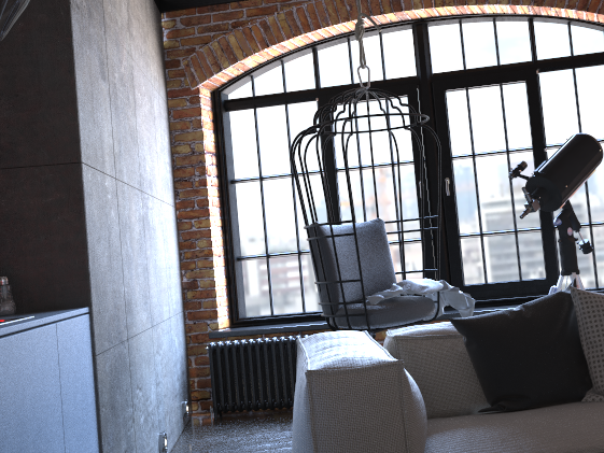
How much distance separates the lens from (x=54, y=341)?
287 cm

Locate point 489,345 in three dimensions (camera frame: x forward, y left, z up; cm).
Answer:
(306, -61, -39)

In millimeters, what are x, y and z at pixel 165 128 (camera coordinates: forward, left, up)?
(6078, 851, 616)

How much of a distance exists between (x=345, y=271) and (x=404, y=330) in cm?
121

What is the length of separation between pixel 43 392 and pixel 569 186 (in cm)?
300

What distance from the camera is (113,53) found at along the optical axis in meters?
4.28

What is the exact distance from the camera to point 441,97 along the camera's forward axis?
613 cm

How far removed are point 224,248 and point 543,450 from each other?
13.6 ft

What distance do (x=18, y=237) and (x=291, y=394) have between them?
2.81m

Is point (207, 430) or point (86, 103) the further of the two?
point (207, 430)

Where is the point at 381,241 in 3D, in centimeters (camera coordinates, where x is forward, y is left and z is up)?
(481, -40, -8)

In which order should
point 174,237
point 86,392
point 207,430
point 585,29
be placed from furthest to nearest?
point 585,29
point 174,237
point 207,430
point 86,392

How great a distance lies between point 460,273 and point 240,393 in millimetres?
1564

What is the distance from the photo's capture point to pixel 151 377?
15.2 feet

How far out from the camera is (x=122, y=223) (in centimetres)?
415

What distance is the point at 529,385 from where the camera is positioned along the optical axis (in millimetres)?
3000

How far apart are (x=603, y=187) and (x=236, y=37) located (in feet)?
125

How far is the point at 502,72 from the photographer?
6.03m

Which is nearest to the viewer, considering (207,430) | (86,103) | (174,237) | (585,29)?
(86,103)

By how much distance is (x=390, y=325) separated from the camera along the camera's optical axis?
440cm

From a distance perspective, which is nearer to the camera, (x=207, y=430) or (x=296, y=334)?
(x=207, y=430)

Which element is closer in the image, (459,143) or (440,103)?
(440,103)

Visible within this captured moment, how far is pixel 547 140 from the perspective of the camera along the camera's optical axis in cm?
4242
